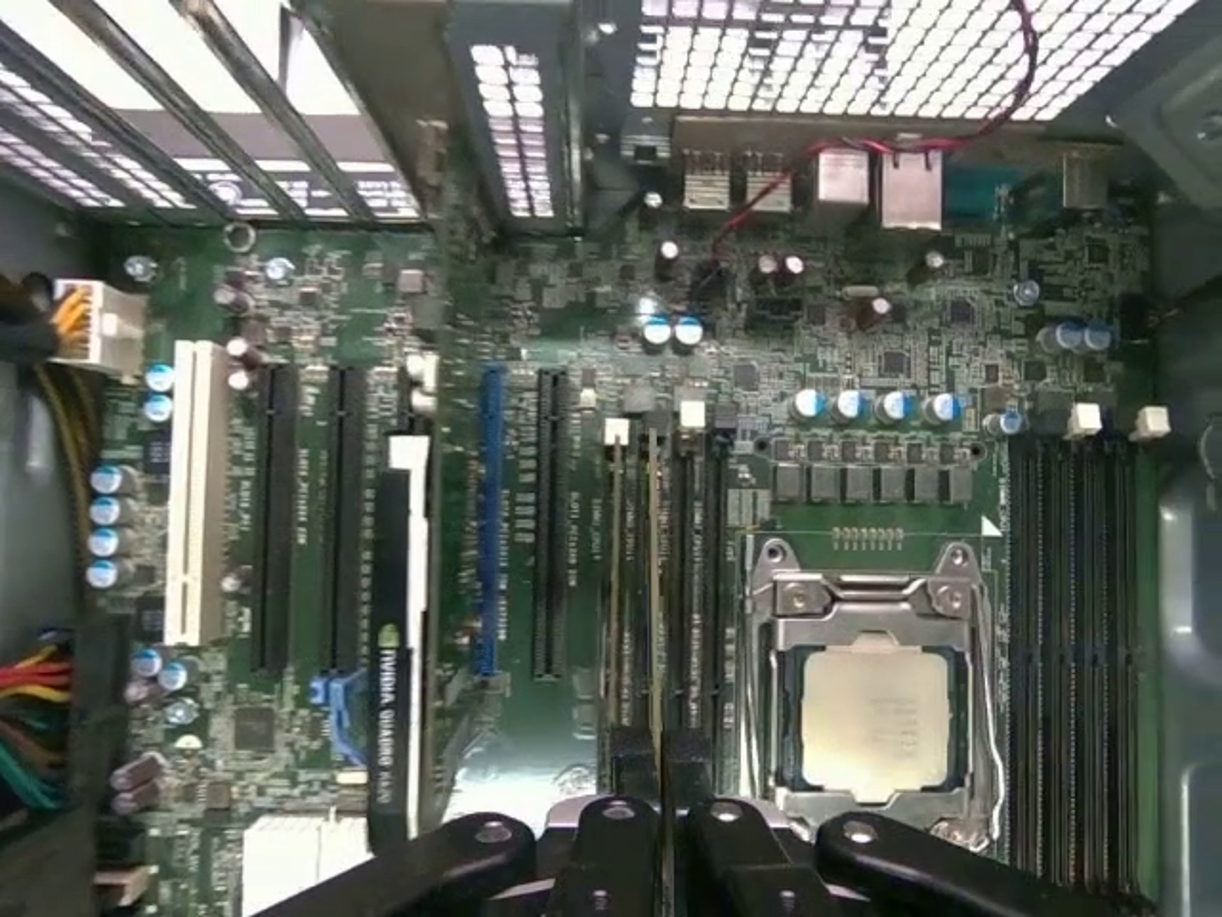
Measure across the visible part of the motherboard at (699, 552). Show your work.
Physical size ≈ 30.9 cm
Opposite edges: (113, 573), (1147, 537)
Size in the image = sqrt((1147 - 113)^2 + (573 - 537)^2) = 1035 px
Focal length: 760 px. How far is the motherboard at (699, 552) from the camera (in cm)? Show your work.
Distance from the camera = focal length * physical size / size in the image = 760 * 30.9 / 1035 = 22.7 cm
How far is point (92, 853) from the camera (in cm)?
19.5
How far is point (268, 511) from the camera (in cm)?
22.1
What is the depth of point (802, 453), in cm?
22.8
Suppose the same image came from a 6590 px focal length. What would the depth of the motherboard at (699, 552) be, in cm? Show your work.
Distance from the camera = focal length * physical size / size in the image = 6590 * 30.9 / 1035 = 196.7 cm
